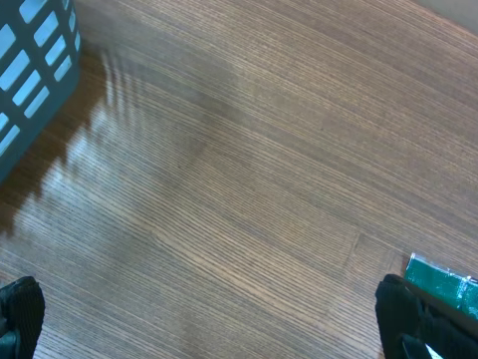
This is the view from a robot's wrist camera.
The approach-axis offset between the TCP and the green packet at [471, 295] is 5.7 inches.
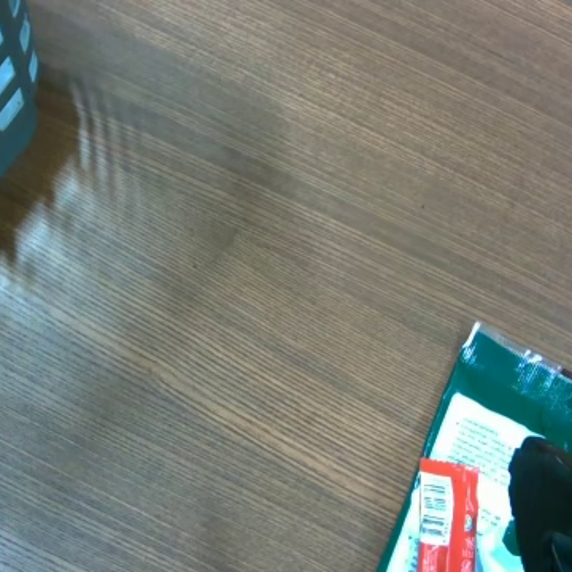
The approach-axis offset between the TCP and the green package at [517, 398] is 6.5 inches.
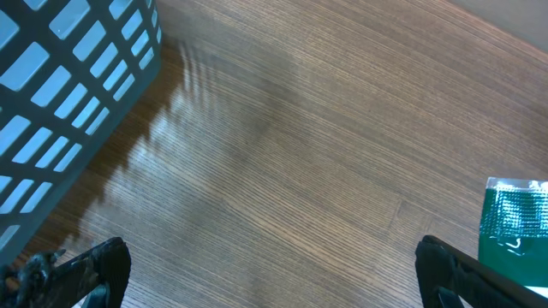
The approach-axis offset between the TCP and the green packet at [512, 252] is 5.7 inches.
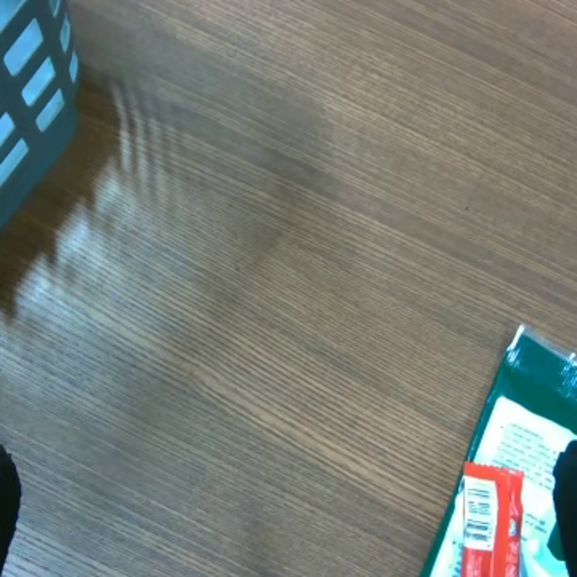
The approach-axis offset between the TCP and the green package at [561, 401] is 6.5 inches.
